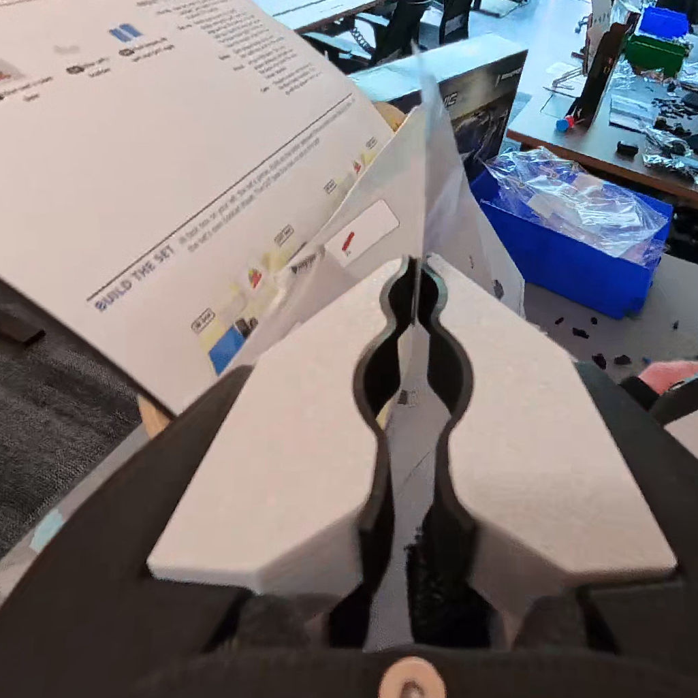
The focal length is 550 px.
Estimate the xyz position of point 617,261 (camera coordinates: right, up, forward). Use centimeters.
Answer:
(36.1, 11.7, 67.5)

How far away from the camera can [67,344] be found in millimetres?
1983

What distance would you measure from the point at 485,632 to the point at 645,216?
63.5 cm

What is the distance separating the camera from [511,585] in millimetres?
68

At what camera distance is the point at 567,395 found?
0.279 feet

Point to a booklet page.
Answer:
(423, 171)

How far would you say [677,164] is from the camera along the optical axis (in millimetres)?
1697

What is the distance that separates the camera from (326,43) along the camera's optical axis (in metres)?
2.586

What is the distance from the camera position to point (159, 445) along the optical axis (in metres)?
0.085

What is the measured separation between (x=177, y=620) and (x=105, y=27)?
0.318 m

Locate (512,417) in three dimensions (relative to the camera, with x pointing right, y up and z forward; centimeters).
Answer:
(2.6, -1.0, 8.2)

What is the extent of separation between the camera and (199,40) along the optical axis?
0.323m

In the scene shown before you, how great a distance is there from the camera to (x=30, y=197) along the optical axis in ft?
0.717
